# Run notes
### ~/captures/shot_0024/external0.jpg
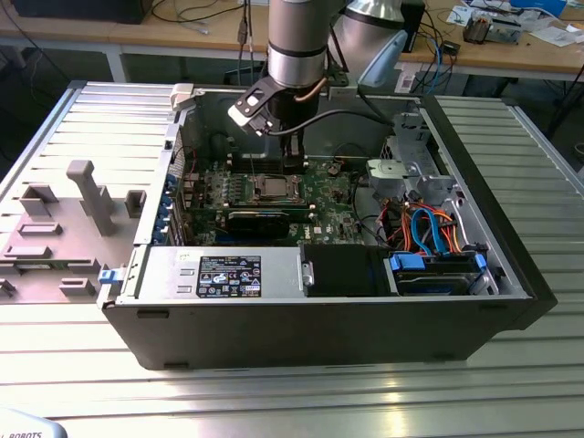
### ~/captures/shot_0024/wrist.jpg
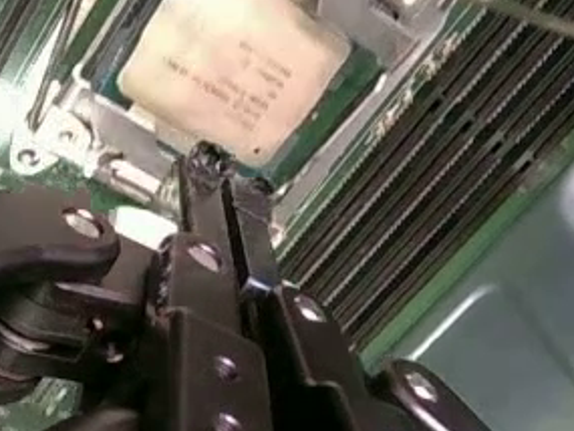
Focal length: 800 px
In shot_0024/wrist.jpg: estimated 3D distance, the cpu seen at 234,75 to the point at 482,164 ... 7 cm
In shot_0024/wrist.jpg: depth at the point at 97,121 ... 18 cm
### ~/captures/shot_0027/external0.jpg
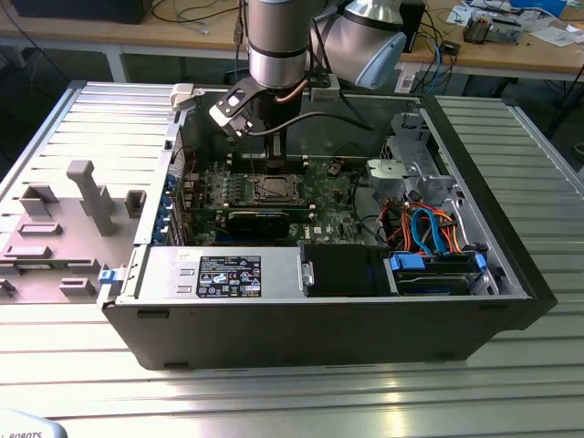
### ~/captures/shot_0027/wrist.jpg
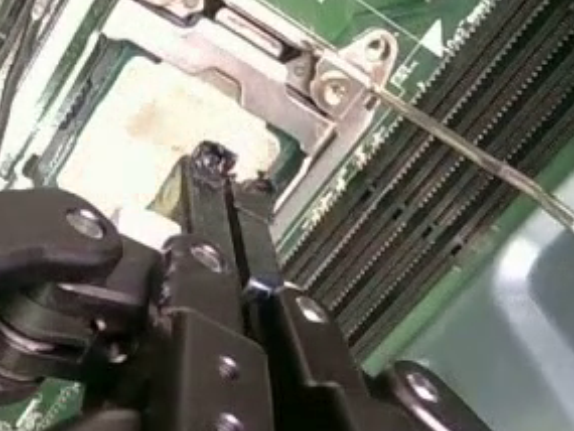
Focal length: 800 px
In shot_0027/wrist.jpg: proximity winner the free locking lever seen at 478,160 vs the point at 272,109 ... the free locking lever seen at 478,160
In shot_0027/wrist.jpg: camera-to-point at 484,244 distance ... 22 cm
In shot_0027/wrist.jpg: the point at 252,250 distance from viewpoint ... 15 cm
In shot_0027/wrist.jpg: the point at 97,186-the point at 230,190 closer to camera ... the point at 230,190
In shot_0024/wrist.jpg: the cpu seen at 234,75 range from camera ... 18 cm
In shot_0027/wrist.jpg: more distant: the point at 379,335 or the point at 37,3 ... the point at 379,335
